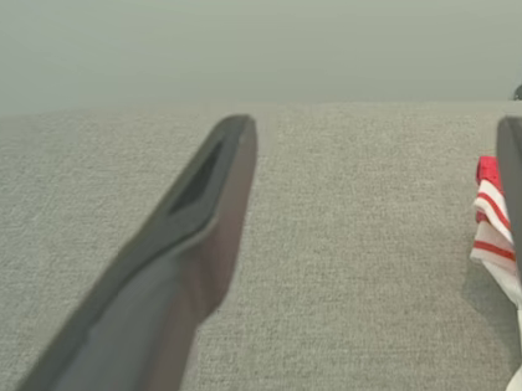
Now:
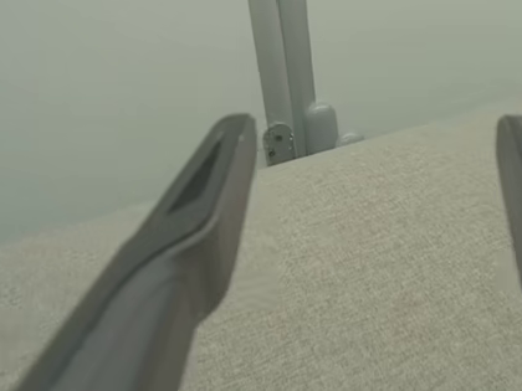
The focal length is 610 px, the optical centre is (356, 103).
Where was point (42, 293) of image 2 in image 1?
[384, 135]
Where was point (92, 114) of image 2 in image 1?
[383, 36]
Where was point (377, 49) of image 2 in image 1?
out of view
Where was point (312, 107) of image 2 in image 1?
out of view
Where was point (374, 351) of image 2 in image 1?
out of view
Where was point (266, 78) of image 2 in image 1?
out of view
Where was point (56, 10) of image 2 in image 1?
out of view
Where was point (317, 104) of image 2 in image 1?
out of view
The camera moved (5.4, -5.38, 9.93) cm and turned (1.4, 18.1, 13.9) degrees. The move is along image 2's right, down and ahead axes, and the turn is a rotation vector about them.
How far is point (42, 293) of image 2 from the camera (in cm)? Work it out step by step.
In image 1: (384, 135)
Lens distortion: small
With the camera's turn undone = (384, 135) rotated by (-1.4, -18.1, -13.9) degrees = (198, 167)
Shift in x = 198 - 42 = 156 px
Pixels from centre = 198 - 356 = -158 px
Depth = (focal length · move right - pixels from centre · move ahead) / shift = (610 · 5.4 - (-158) · 9.93) / 156 = (3294 - (-1568.94)) / 156 = 4862.94 / 156 = 31.2 cm
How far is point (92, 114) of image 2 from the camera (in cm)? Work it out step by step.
In image 1: (383, 36)
Lens distortion: small
With the camera's turn undone = (383, 36) rotated by (-1.4, -18.1, -13.9) degrees = (172, 68)
Shift in x = 172 - 92 = 80 px
Pixels from centre = 172 - 356 = -184 px
Depth = (focal length · move right - pixels from centre · move ahead) / shift = (610 · 5.4 - (-184) · 9.93) / 80 = (3294 - (-1827.12)) / 80 = 5121.12 / 80 = 64.0 cm
